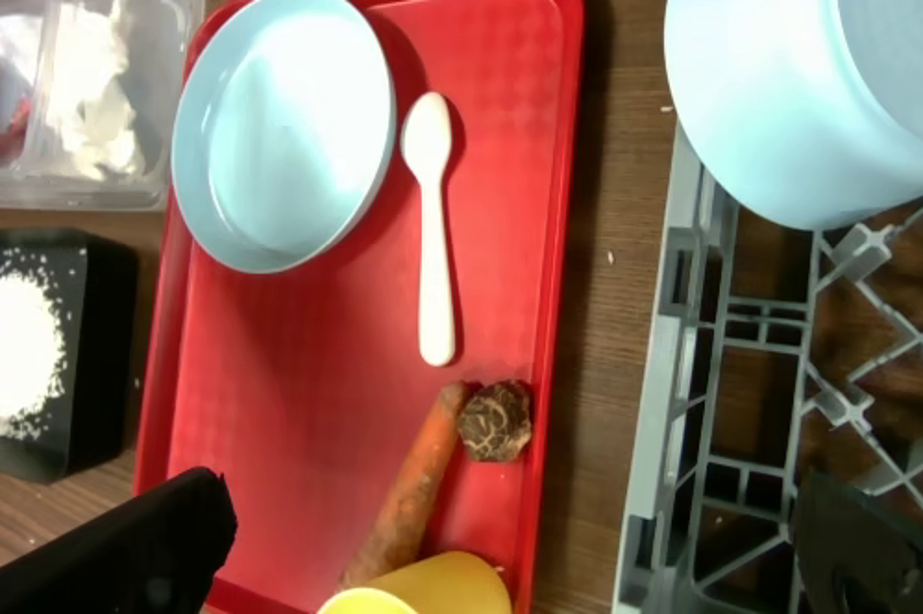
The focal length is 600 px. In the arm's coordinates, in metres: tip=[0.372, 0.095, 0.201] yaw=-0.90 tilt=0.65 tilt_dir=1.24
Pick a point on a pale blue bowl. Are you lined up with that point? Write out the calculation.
Pale blue bowl: pixel (285, 111)
Spot straight below the gripper: (636, 421)
Offset right in the image ≈ -0.249 m
Offset up in the image ≈ 0.177 m
Image right, in the arm's axes = (cos(yaw), sin(yaw)) = (cos(-0.90), sin(-0.90)) = (0.622, -0.783)
Image up, in the arm's axes = (-sin(yaw), cos(yaw)) = (0.783, 0.622)
Move = offset right * image right + offset up * image up = -0.249 * (0.622, -0.783) + 0.177 * (0.783, 0.622) = (-0.016, 0.305) m
New position = tip + move = (0.372, 0.095) + (-0.016, 0.305) = (0.356, 0.400) m
Distance to move = sqrt((-0.016)^2 + 0.305^2) = 0.305 m
Lined up (within 0.02 m)? 0.305 >= 0.02, so no
